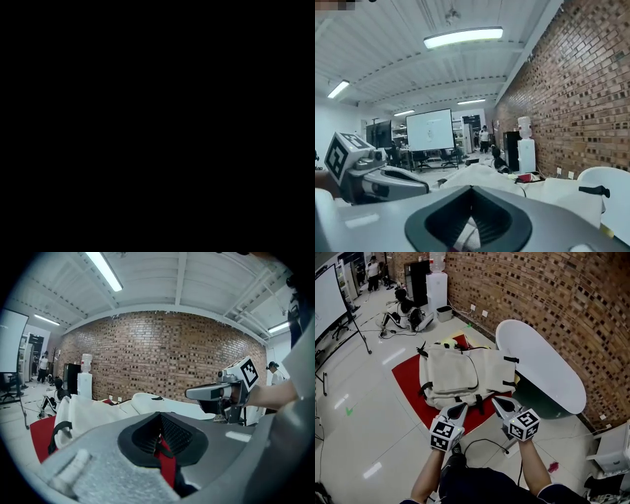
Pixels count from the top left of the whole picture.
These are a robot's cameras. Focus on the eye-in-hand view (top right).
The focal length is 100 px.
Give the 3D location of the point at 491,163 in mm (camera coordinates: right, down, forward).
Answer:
(382, 736, 1941)

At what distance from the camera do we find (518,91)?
2415 mm

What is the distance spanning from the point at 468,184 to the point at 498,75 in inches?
134.32

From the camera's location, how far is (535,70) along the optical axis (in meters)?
1.621

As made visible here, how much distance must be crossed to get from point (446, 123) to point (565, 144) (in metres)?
2.133

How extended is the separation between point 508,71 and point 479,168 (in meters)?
3.276

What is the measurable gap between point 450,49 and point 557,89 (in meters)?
2.033

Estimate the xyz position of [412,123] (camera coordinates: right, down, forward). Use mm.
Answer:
(-1407, -73, 2248)

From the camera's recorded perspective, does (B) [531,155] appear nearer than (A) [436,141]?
Yes

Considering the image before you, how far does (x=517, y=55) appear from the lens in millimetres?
2204

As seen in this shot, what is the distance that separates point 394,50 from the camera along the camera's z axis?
1.554 m

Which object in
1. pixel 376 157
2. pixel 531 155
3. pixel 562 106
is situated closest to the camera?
pixel 376 157

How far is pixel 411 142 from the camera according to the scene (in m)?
2.228

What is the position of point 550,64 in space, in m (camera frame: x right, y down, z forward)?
(1.122, -0.915, 1.213)

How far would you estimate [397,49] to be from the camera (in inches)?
60.38

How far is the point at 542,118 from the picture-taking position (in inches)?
63.57

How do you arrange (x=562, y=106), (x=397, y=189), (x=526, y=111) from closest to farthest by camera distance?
(x=397, y=189)
(x=562, y=106)
(x=526, y=111)

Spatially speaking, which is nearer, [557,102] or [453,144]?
[557,102]

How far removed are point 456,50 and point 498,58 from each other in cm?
107.8

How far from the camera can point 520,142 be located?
1844 millimetres

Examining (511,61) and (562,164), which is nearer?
(562,164)

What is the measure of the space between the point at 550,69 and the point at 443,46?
1.957 meters

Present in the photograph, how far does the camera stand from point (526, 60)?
178.7 centimetres
